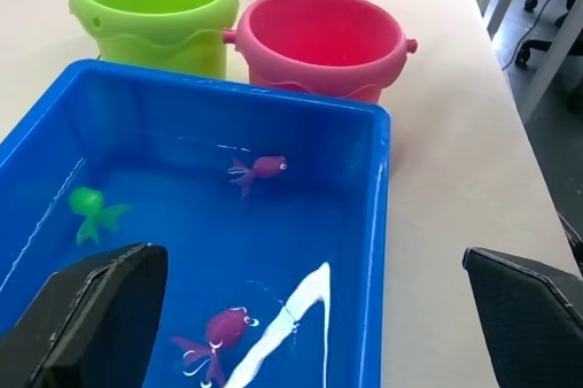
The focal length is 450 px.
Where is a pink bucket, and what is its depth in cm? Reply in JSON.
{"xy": [321, 43], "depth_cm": 36.7}
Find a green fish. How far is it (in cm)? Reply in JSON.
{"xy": [86, 201], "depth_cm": 26.3}
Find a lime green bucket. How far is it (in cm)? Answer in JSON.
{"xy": [173, 15], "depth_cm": 29.5}
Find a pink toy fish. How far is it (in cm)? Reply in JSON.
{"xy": [267, 167], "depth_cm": 30.1}
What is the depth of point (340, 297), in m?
0.250
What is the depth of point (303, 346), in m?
0.238
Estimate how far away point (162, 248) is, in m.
0.095
